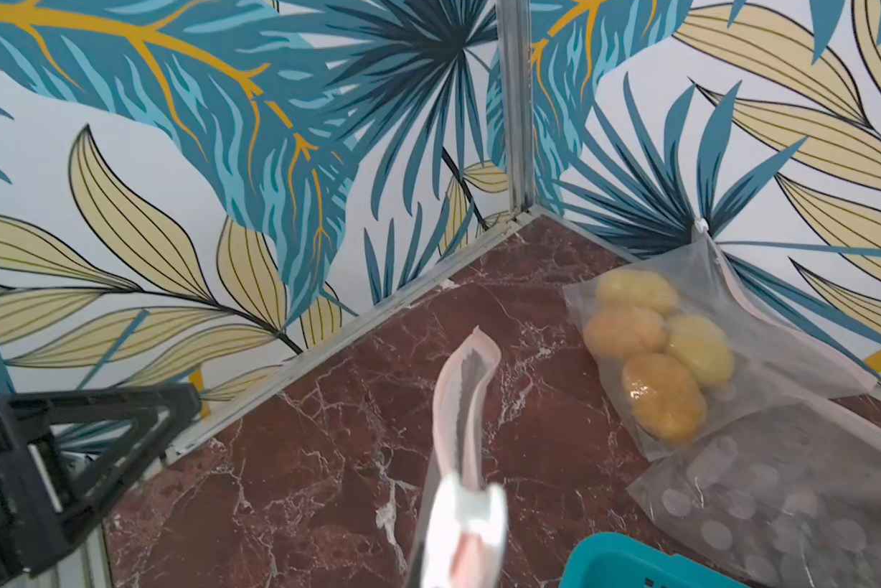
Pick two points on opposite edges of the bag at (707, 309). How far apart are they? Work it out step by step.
Physical size ≈ 19.5 cm
Endpoints: (682, 247), (750, 413)
Size in the image = √((750 − 682)² + (413 − 247)²) = 179 px
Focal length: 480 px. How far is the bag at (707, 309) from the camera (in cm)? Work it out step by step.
Distance = focal length × physical size ÷ size in the image = 480 × 19.5 ÷ 179 = 52.3 cm
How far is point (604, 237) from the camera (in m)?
0.755
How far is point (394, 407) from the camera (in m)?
0.585
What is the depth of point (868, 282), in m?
0.489
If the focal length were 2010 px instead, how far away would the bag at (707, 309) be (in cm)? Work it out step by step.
Distance = focal length × physical size ÷ size in the image = 2010 × 19.5 ÷ 179 = 219.0 cm
